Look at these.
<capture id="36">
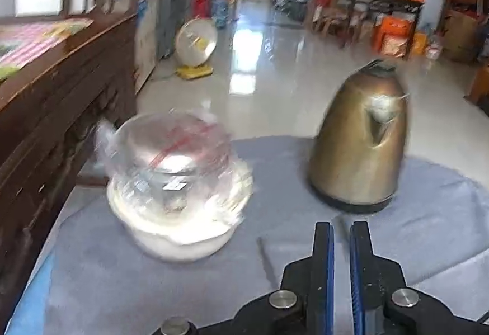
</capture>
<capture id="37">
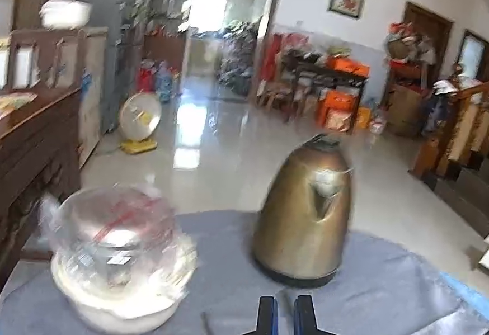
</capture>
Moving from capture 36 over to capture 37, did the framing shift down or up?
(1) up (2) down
(1) up
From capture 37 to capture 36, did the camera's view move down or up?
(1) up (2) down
(2) down
